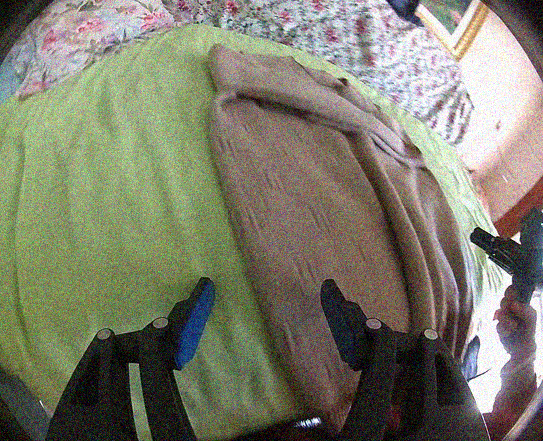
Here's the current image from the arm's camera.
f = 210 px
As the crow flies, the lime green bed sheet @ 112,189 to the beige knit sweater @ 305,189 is 153 mm.
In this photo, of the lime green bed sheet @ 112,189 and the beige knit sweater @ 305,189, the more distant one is the beige knit sweater.
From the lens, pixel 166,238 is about 119 mm away.
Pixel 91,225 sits 100 mm from the camera.
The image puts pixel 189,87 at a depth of 212 mm.
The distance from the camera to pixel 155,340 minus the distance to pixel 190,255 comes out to -58 mm.
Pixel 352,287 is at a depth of 143 mm.
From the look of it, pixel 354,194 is 197 mm from the camera.
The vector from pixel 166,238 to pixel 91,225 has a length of 55 mm.
